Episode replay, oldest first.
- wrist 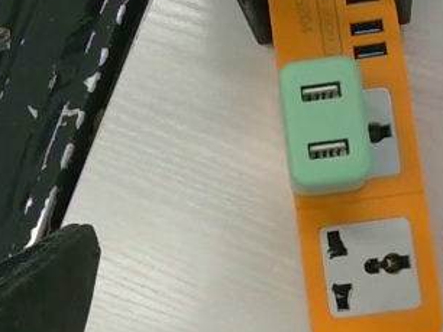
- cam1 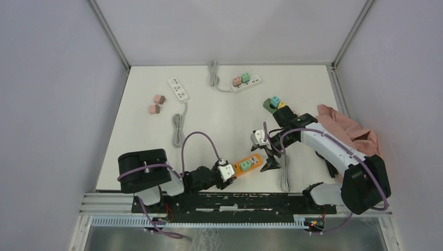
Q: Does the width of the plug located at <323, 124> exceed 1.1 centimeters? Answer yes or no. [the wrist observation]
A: Yes.
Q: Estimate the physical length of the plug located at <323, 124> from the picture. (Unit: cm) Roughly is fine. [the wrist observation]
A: 4 centimeters.
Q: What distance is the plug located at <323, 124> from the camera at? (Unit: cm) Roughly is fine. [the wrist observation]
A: 19 centimeters.
